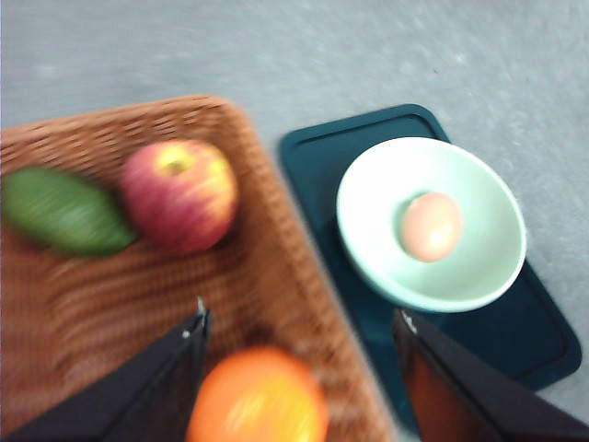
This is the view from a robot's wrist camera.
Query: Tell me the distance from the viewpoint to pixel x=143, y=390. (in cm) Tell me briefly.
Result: In camera coordinates, pixel x=143, y=390 has a depth of 8.3 cm.
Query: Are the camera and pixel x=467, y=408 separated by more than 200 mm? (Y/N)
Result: N.
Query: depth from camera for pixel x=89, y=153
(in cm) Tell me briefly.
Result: The camera sees pixel x=89, y=153 at a depth of 30.1 cm.
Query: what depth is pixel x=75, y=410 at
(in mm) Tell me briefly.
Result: In camera coordinates, pixel x=75, y=410 has a depth of 76 mm.
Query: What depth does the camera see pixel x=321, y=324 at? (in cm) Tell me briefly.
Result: Looking through the camera, pixel x=321, y=324 is about 25.0 cm away.
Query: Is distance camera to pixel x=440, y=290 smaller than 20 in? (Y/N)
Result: Y.
